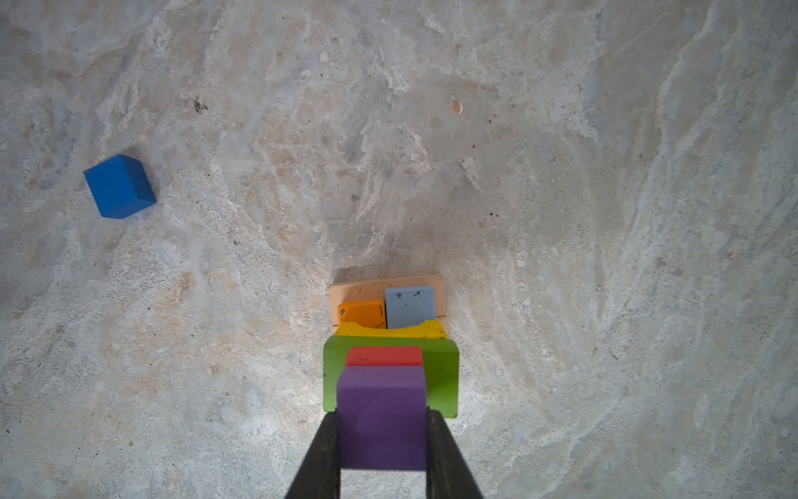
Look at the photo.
- Across, is the purple cube at (380, 392) bigger than 2 in? (yes/no)
- no
- closer one? the dark-blue cube at (117, 181) / the purple cube at (380, 392)
- the purple cube
